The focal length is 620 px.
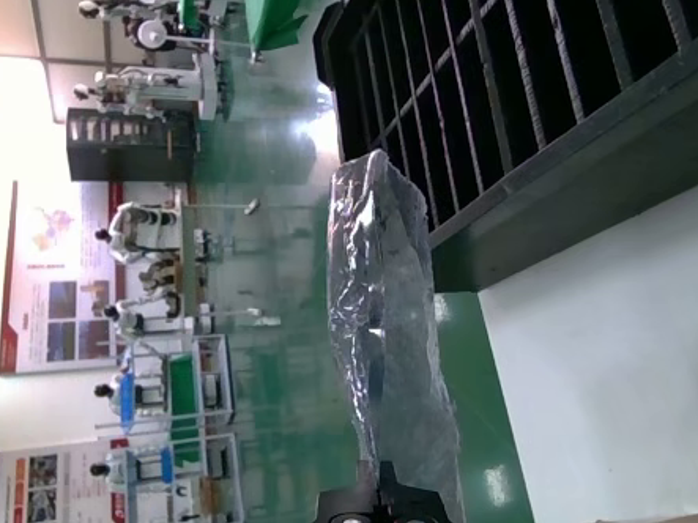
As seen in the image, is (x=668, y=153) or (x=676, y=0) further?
(x=668, y=153)

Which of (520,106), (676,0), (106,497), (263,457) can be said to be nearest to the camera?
(676,0)

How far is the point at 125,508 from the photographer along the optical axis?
21.758ft

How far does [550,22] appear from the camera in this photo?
0.433 m

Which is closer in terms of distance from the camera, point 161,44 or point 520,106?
point 520,106

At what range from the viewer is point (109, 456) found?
6.893 m

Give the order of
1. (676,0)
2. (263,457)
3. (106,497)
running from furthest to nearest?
(106,497) → (263,457) → (676,0)

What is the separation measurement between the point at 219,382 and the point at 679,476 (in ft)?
23.075

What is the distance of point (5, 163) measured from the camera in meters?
8.393

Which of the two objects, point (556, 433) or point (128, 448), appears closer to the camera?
point (556, 433)

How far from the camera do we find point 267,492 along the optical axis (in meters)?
5.514

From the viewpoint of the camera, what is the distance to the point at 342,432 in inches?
145.29

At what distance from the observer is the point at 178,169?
8.693 meters

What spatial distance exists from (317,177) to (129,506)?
4520 mm

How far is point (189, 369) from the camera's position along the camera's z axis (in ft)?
22.978

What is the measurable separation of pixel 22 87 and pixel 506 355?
30.280 ft

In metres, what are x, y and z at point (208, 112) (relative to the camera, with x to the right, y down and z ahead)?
(-1.514, -1.608, 6.668)

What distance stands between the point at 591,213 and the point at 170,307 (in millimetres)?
4921

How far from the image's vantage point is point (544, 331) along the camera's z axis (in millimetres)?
604

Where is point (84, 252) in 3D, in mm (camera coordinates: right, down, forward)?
(-3577, -117, 8348)

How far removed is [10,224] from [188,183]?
7.867 ft

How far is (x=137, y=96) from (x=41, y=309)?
3.338 meters

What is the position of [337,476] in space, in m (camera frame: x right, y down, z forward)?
(-0.067, 1.318, 3.798)
